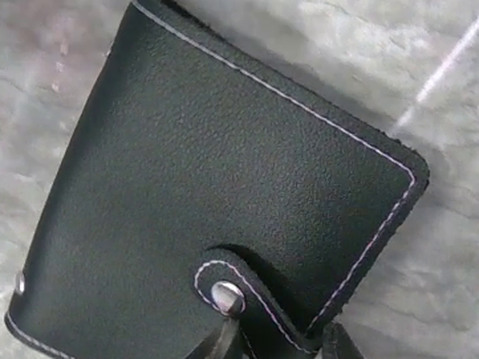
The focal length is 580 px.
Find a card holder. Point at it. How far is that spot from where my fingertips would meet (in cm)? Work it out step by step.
Where the fingertips would meet: at (281, 333), depth: about 14.9 cm
Card holder: at (228, 183), depth: about 13.5 cm
Ahead = object depth - fingertip depth = 13.5 - 14.9 = -1.4 cm
Right of the fingertips: about -1.2 cm
Down from the fingertips: about -3.7 cm
Total distance = sqrt(ahead^2 + right^2 + down^2) = sqrt((-1.4)^2 + (-1.2)^2 + (-3.7)^2) = 4.1 cm
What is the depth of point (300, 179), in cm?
13.1
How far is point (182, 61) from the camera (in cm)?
12.7
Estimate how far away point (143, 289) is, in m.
0.152
